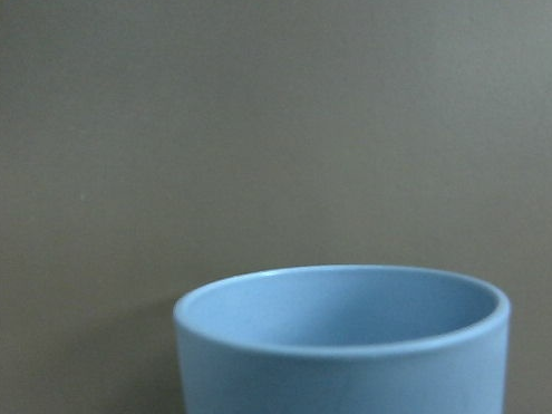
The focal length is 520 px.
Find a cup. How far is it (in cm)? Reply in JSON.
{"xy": [344, 385], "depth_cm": 11.3}
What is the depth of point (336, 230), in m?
0.178
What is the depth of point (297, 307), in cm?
16.7
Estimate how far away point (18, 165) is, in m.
0.154
